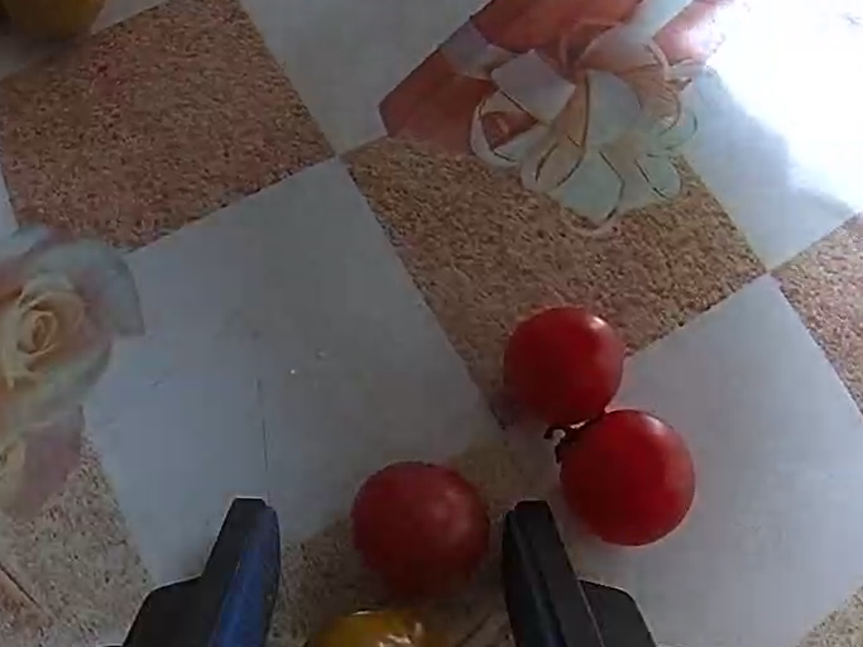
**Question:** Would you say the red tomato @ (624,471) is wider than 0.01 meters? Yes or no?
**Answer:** Yes

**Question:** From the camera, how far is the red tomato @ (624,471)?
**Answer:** 0.114 meters.

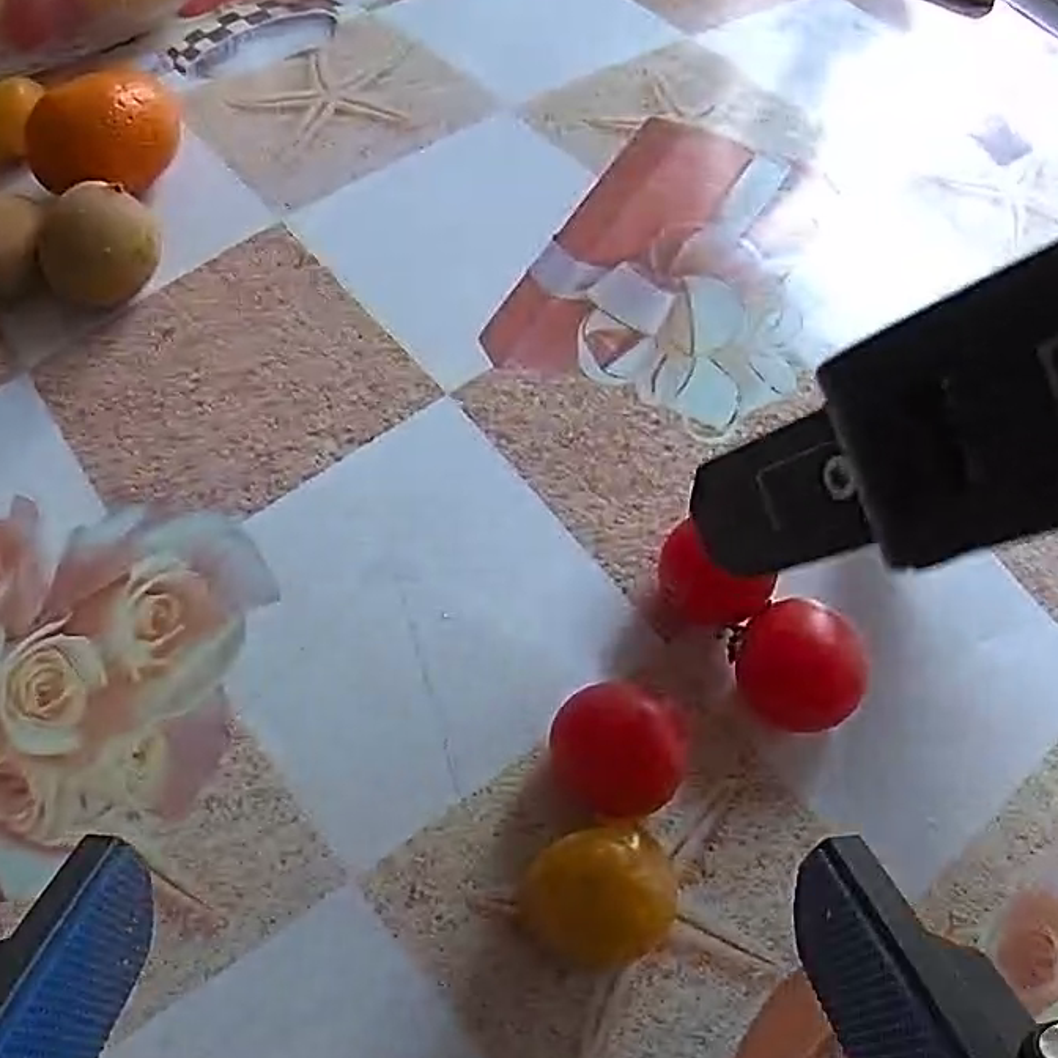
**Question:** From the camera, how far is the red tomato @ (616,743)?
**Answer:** 0.139 meters.

